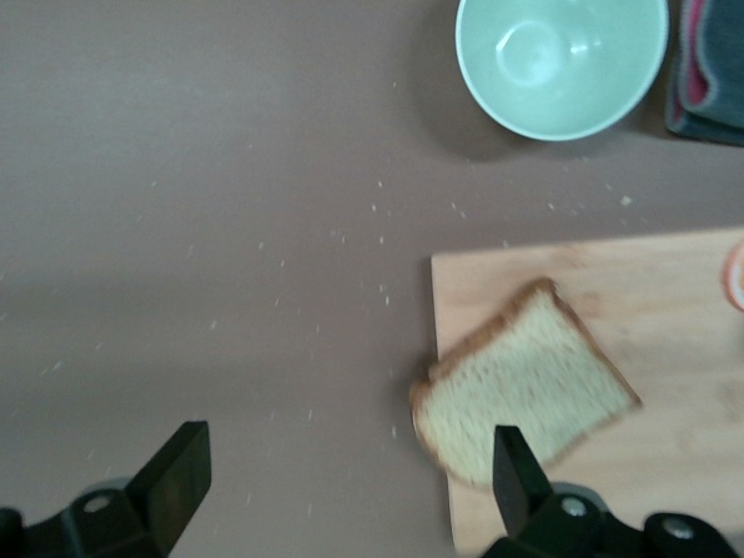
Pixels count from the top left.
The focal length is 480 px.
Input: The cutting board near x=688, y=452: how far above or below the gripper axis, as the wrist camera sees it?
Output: 0.11m down
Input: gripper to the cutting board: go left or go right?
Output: right
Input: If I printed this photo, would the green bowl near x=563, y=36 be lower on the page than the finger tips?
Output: no
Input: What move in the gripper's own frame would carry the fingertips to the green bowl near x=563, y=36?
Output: 0.13m to the right, 0.19m up and 0.17m forward
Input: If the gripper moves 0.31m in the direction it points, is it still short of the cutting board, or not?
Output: no
